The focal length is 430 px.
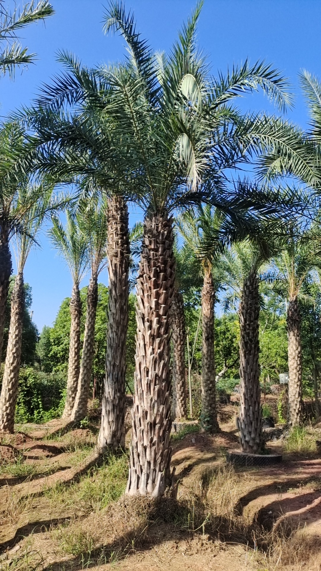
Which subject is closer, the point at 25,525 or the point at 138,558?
the point at 138,558

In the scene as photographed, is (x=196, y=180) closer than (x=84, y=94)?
Yes

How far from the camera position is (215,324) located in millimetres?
32094

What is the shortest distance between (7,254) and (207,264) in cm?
672

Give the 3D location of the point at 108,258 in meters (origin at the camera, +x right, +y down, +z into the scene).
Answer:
(-1.29, -0.67, 10.73)

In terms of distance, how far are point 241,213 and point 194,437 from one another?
802cm

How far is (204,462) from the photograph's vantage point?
10195 millimetres

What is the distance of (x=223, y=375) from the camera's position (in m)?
32.9

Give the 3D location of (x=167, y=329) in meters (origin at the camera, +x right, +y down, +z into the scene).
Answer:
(0.11, 0.70, 6.91)

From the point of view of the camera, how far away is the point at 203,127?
6.96m

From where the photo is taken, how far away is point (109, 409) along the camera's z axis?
9.90 m

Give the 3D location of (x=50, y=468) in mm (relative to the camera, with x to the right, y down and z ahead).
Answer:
(-2343, 3887, 9180)

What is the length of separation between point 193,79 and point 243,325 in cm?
762

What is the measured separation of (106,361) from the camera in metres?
10.3

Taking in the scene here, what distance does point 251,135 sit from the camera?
7.85 m

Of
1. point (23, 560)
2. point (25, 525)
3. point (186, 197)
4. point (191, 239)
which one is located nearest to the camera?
point (23, 560)

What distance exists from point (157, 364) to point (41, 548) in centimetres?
283

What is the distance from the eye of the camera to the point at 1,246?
10.6m

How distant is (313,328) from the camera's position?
21.2m

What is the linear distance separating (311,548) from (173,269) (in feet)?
14.4

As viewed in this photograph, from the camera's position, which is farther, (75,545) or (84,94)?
(84,94)

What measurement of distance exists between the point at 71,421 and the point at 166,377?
996 centimetres

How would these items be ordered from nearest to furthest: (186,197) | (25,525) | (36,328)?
(25,525)
(186,197)
(36,328)
